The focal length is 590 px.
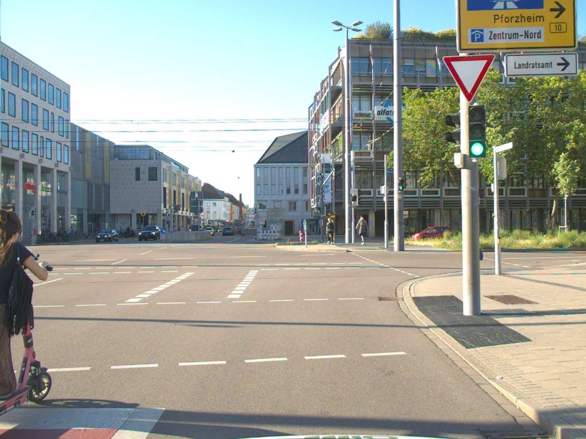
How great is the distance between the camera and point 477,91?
9459 millimetres

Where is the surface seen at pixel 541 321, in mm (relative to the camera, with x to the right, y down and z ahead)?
(3685, 1443, 8615)

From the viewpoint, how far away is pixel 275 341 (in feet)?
25.1

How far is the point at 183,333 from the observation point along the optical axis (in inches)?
321

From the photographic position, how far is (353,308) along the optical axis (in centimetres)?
1045

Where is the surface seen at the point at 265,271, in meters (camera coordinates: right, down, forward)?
(-0.82, 1.52, 18.00)

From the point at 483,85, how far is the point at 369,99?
5702 cm

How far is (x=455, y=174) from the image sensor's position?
2818 inches

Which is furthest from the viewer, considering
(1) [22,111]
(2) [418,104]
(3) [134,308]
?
(1) [22,111]

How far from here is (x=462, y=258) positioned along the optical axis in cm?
2338

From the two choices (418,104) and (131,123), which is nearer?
(131,123)

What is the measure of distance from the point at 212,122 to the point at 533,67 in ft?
81.3

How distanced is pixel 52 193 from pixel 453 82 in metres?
78.9

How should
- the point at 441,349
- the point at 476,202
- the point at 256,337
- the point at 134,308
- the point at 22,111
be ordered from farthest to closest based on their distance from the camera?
the point at 22,111 > the point at 476,202 > the point at 134,308 > the point at 256,337 > the point at 441,349

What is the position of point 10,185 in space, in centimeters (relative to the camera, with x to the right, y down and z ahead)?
(-3180, -364, 6822)

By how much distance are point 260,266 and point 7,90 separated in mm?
58606

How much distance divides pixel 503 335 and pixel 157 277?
1095 centimetres

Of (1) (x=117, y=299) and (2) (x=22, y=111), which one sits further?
(2) (x=22, y=111)

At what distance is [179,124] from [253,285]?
19966 mm

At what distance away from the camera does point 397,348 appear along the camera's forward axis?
7124 mm

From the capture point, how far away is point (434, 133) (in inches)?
2591

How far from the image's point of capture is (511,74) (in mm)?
9316

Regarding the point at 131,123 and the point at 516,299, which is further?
the point at 131,123
